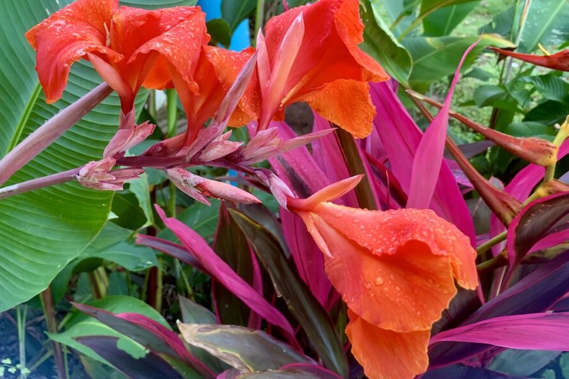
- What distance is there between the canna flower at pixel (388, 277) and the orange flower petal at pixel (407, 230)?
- Approximately 2.5 cm
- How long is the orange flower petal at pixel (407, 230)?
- Approximately 7.7 cm
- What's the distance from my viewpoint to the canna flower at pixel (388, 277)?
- Approximately 34.9 cm
